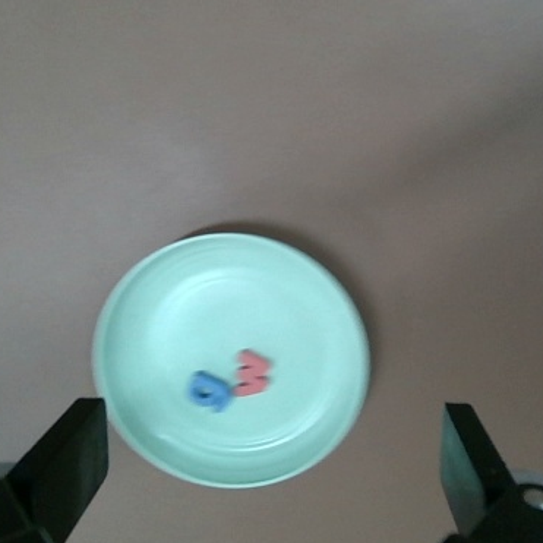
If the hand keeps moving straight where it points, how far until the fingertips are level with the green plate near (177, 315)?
approx. 264 mm
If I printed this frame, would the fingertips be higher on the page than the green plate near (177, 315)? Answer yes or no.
no
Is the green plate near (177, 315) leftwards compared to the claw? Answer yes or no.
yes
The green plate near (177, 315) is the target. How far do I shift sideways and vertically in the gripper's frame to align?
left by 92 mm and down by 36 mm
